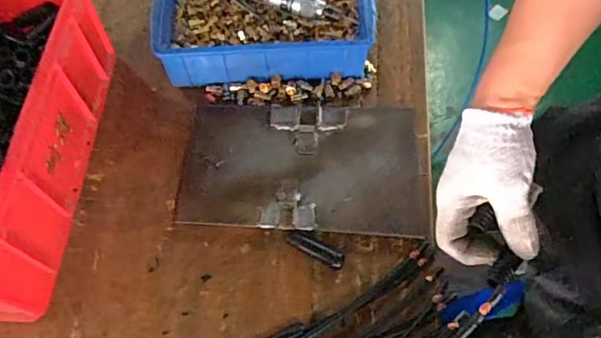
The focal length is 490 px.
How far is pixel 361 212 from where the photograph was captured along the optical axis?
0.603 meters

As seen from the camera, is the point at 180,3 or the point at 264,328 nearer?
the point at 264,328

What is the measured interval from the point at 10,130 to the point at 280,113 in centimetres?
31.3

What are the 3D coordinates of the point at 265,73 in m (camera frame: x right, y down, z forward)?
(-0.048, -0.132, 0.683)

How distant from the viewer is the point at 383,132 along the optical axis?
65.9cm

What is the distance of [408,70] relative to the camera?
0.719 m

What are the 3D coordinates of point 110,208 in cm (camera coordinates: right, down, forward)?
(-23.8, 5.0, 61.9)

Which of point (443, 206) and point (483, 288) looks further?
point (483, 288)

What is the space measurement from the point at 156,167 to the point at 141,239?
0.333 feet

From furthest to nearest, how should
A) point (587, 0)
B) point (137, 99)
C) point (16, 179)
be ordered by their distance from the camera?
point (137, 99)
point (16, 179)
point (587, 0)

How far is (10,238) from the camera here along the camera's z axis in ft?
1.673

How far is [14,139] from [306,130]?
1.093ft

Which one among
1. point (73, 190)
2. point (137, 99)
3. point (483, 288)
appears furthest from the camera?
point (137, 99)

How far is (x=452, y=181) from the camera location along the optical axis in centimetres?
43.7

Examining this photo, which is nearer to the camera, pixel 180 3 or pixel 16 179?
pixel 16 179

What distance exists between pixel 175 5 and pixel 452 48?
1367 mm

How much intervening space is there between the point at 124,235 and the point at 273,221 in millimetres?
183

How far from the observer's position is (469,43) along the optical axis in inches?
72.88

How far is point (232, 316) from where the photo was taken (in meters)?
0.563

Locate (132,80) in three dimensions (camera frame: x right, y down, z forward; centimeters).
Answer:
(-24.4, -12.9, 71.8)

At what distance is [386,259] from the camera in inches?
23.19

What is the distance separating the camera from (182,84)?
0.700 m

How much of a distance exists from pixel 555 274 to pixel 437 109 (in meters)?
1.126
